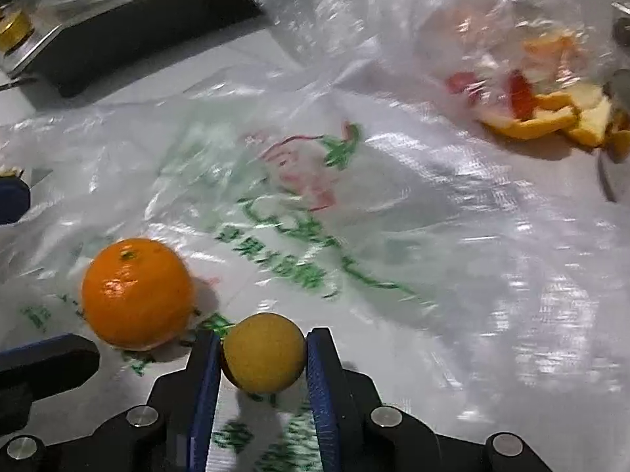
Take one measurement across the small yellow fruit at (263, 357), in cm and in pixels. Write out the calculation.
True size: about 2.5 cm
Opposite edges: (262, 312), (265, 395)
Apparent size = sqrt((265 - 262)^2 + (395 - 312)^2) = 83 px
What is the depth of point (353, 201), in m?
0.139
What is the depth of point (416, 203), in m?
0.121
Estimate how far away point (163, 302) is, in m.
0.142
